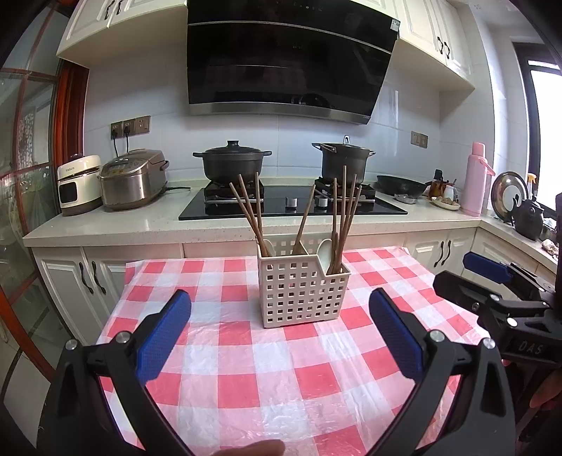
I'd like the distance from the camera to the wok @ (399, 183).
About 986 mm from the camera.

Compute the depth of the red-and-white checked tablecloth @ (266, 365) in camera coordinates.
The camera is 281 mm from the red-and-white checked tablecloth @ (266, 365).

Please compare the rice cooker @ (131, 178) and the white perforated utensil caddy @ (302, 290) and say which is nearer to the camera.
The white perforated utensil caddy is nearer.

